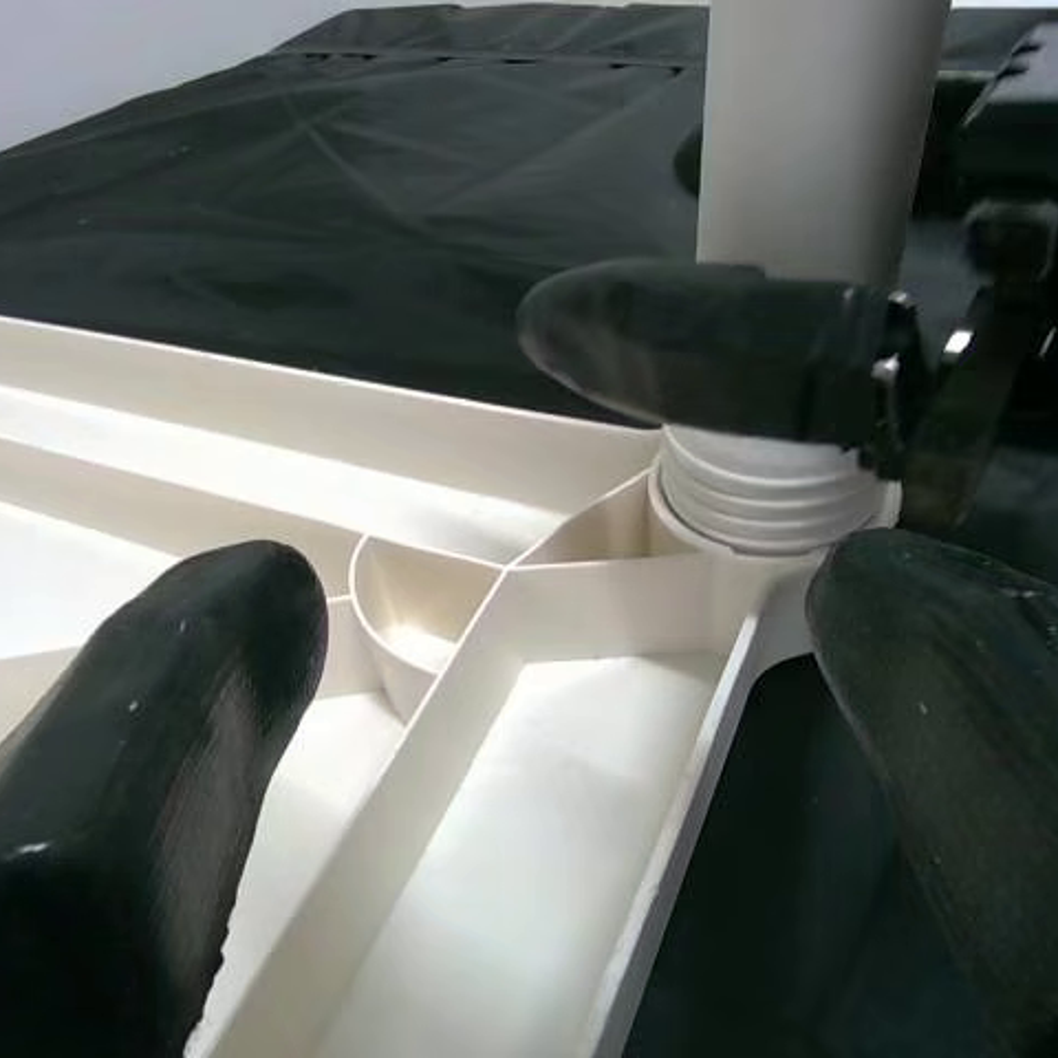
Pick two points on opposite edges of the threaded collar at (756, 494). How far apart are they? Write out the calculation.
Physical size ≈ 4.4 cm
Edge pixels: (652, 481), (878, 511)
Size in the image = √((878 − 652)² + (511 − 481)²) = 228 px
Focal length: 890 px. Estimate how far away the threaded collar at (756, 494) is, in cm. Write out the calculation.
Distance from the camera = focal length × physical size / size in the image = 890 × 4.4 / 228 = 17.2 cm
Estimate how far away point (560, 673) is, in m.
0.198
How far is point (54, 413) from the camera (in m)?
0.311
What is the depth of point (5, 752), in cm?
6.4
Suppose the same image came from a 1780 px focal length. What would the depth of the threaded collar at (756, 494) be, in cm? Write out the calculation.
Distance from the camera = focal length × physical size / size in the image = 1780 × 4.4 / 228 = 34.4 cm
